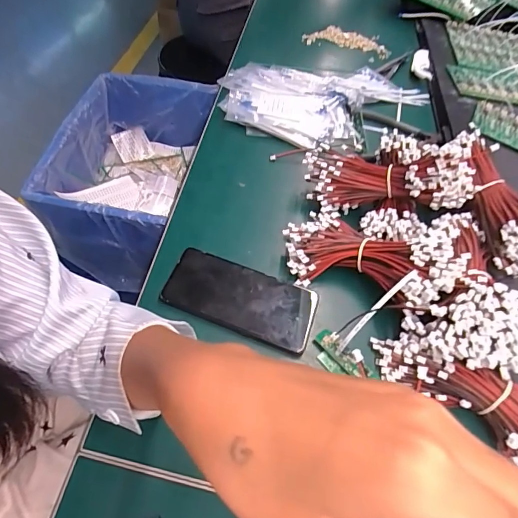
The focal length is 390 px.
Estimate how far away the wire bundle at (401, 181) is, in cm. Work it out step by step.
Edge pixels: (305, 178), (474, 175)
Real size ≈ 20.0 cm
Size in pixels = √((474 − 305)² + (178 − 175)²) = 169 px
Distance from the camera = focal length × real size / size in pixels = 390 × 20.0 / 169 = 46.2 cm
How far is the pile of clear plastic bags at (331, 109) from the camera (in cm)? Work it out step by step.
Edge pixels: (223, 87), (428, 95)
Real size ≈ 32.6 cm
Size in pixels = √((428 − 223)² + (95 − 87)²) = 205 px
Distance from the camera = focal length × real size / size in pixels = 390 × 32.6 / 205 = 62.0 cm
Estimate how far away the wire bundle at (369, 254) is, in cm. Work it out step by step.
Edge pixels: (287, 255), (470, 257)
Real size ≈ 19.6 cm
Size in pixels = √((470 − 287)² + (257 − 255)²) = 183 px
Distance from the camera = focal length × real size / size in pixels = 390 × 19.6 / 183 = 41.8 cm
